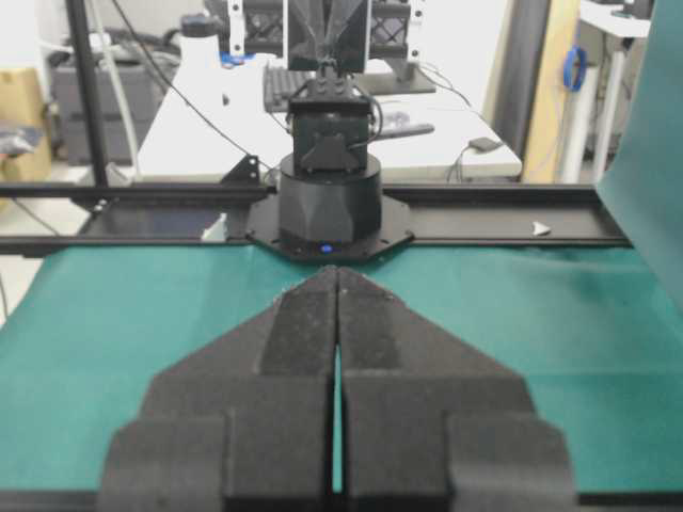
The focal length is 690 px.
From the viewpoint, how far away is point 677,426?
559 millimetres

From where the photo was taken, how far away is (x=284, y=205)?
782 millimetres

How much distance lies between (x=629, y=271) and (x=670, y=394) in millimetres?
215

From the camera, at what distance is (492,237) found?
84.0 centimetres

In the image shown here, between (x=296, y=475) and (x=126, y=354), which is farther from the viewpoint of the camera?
(x=126, y=354)

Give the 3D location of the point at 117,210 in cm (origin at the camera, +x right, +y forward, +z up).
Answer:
(-28.0, 88.5, 7.1)

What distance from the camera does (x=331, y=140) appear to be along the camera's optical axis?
713 mm

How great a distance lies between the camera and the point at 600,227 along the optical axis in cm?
87.3

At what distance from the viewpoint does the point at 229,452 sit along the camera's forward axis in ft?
0.26

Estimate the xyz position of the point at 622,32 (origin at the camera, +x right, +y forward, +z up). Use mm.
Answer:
(871, 2113, 713)

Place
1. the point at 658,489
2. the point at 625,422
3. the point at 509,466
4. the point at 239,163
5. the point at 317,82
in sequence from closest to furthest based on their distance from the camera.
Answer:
the point at 509,466 < the point at 658,489 < the point at 625,422 < the point at 317,82 < the point at 239,163

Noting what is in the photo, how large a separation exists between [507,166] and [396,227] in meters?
0.36

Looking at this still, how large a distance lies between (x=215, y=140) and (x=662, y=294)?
2.369 feet

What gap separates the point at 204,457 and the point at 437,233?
2.575 ft

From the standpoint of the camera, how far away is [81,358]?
0.62m

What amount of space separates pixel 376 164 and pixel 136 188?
337 millimetres

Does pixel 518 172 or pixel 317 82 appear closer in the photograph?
pixel 317 82

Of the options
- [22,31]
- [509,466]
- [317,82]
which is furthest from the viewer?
[22,31]

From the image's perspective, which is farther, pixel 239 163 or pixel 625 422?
pixel 239 163

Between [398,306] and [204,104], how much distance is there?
1231 millimetres

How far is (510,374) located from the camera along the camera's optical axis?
0.317ft

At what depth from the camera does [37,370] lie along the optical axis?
601 millimetres

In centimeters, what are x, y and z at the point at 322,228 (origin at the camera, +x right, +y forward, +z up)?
(-1.6, 76.4, 4.1)
